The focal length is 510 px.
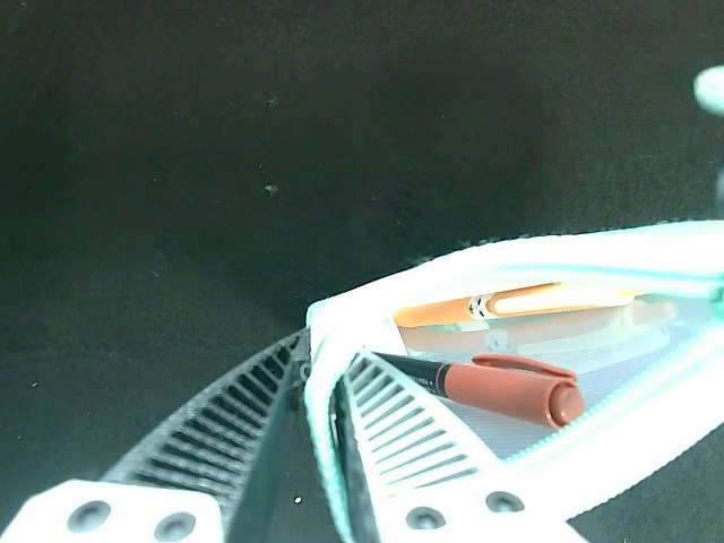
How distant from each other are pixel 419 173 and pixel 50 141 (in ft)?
0.673

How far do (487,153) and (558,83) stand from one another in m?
0.062

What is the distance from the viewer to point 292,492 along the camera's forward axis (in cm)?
27.2

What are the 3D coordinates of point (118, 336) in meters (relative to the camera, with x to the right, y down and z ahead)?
(-0.131, 0.034, 0.276)

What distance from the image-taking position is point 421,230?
0.296 metres

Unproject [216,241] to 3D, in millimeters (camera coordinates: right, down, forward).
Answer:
(-81, -18, 285)

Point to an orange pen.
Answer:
[509, 303]

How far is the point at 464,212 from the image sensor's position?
0.980ft

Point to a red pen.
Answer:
[515, 390]

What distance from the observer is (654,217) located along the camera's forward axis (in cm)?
30.5

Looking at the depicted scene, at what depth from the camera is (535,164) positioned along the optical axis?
30.4 centimetres

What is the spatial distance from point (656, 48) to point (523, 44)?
84mm

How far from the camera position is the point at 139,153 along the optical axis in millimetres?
283

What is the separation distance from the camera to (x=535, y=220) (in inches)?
11.85

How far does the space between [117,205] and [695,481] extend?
36.2 centimetres

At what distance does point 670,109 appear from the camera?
1.023ft
